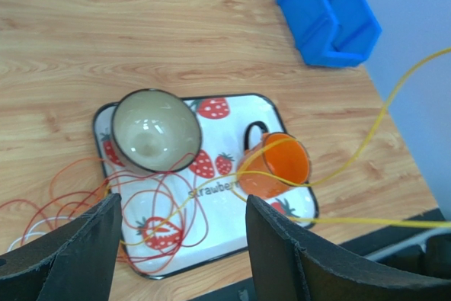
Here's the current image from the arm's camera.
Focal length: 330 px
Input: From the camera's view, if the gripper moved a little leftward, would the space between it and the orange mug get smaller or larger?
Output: larger
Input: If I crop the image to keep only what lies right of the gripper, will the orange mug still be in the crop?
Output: yes
